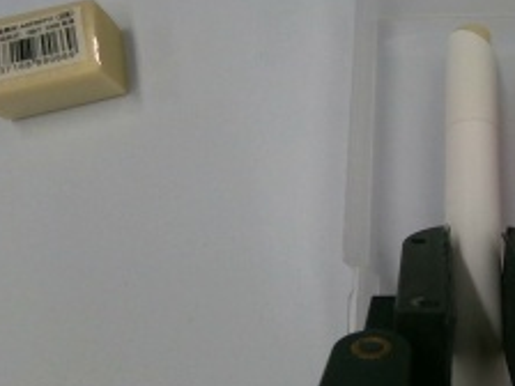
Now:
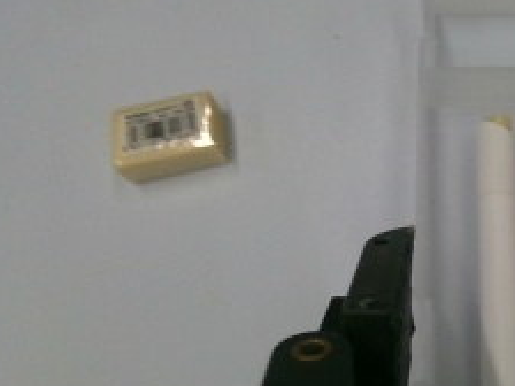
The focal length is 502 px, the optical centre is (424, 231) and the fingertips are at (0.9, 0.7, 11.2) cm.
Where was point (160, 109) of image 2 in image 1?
[29, 23]
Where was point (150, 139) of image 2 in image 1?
[18, 62]
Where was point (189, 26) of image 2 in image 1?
out of view
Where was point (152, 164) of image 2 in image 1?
[24, 95]
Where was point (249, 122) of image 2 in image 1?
[153, 41]
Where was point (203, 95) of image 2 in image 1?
[86, 4]
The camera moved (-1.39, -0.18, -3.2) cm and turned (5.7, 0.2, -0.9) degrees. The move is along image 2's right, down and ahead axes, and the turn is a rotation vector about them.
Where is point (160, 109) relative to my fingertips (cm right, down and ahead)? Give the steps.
Same point in image 1: (29, 23)
Lens distortion: small
Without the rotation = (29, 23) rotated by (-5.7, -0.2, 0.9) degrees = (43, 73)
Shift in x = 43 - 160 = -117 px
Pixels from centre = 43 - 424 = -381 px
Depth = (focal length · move right - pixels from centre · move ahead) / shift = (502 · (-1.39) - (-381) · (-3.2)) / (-117) = (-697.78 - 1219.2) / (-117) = -1916.98 / (-117) = 16.4 cm
Right of the camera = (x - centre x) · depth / focal length = (160 - 424) · 16.4 / 502 = -8.6 cm
Down from the camera = (y - centre y) · depth / focal length = (109 - 231) · 16.4 / 502 = -4.0 cm
From the fingertips = (right, down, depth) - fingertips = (-8.6, -4.0, 16.4) - (0.9, 0.7, 11.2) = (-9.5, -4.7, 5.2) cm
If I closed now, would that point be between the fingertips? no
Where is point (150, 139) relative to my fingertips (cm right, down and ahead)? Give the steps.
Same point in image 1: (18, 62)
Lens distortion: small
Without the rotation = (18, 62) rotated by (-5.7, -0.2, 0.9) degrees = (29, 109)
Shift in x = 29 - 150 = -121 px
Pixels from centre = 29 - 424 = -395 px
Depth = (focal length · move right - pixels from centre · move ahead) / shift = (502 · (-1.39) - (-395) · (-3.2)) / (-121) = (-697.78 - 1264) / (-121) = -1961.78 / (-121) = 16.2 cm
Right of the camera = (x - centre x) · depth / focal length = (150 - 424) · 16.2 / 502 = -8.8 cm
Down from the camera = (y - centre y) · depth / focal length = (139 - 231) · 16.2 / 502 = -3.0 cm
From the fingertips = (right, down, depth) - fingertips = (-8.8, -3.0, 16.2) - (0.9, 0.7, 11.2) = (-9.7, -3.7, 5.0) cm
If I closed now, would that point be between the fingertips? no
